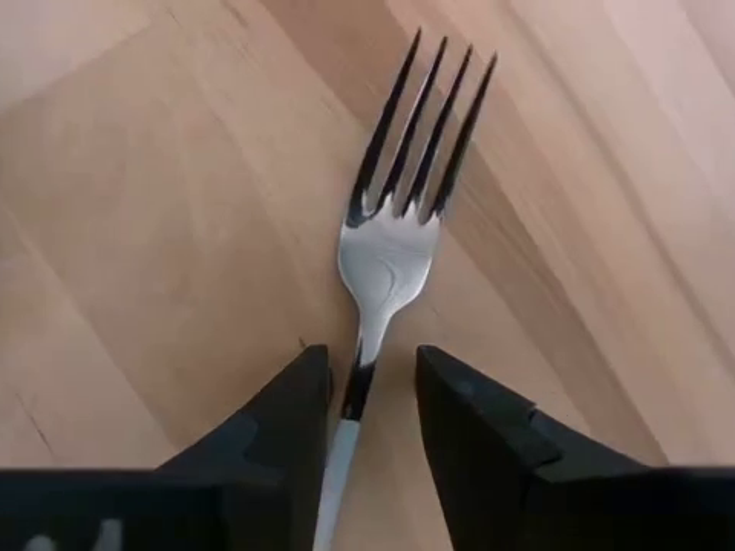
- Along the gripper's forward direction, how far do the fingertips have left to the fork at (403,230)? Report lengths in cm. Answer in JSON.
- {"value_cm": 1.5}
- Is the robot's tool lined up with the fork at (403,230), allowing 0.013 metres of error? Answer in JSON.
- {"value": false}
